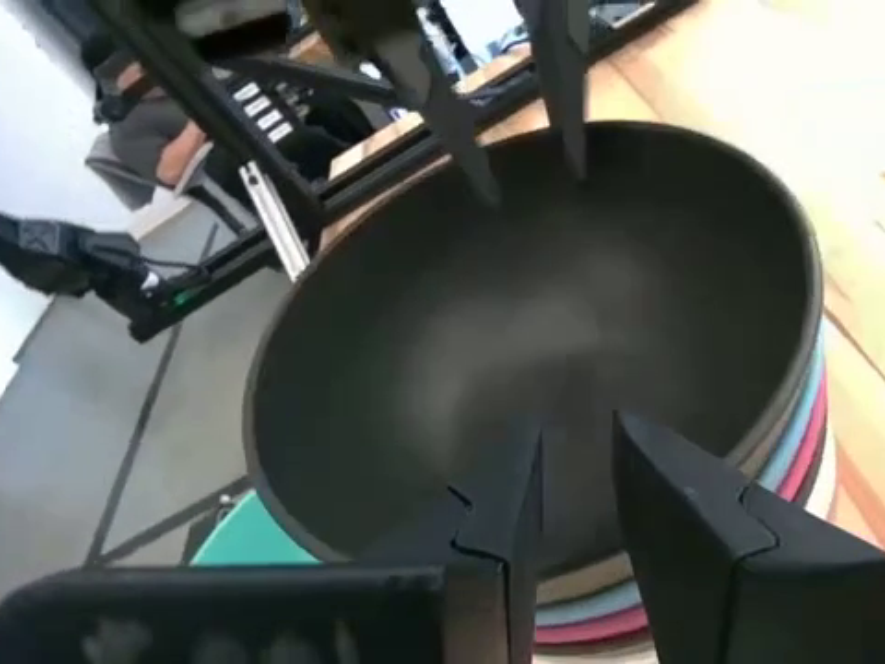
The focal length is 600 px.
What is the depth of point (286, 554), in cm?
31.5
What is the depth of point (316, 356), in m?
0.197
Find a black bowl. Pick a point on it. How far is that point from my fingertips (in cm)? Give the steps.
Where the fingertips would meet: pixel (592, 431), depth ~ 10.9 cm
Black bowl: pixel (592, 301), depth ~ 22.0 cm
Ahead = object depth - fingertip depth = 22.0 - 10.9 = 11.1 cm
Right of the fingertips ~ 1.1 cm
Down from the fingertips ~ -2.8 cm
Distance = sqrt(ahead**2 + right**2 + down**2) = sqrt(11.1**2 + 1.1**2 + (-2.8)**2) = 11.5 cm
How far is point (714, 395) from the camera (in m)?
0.186
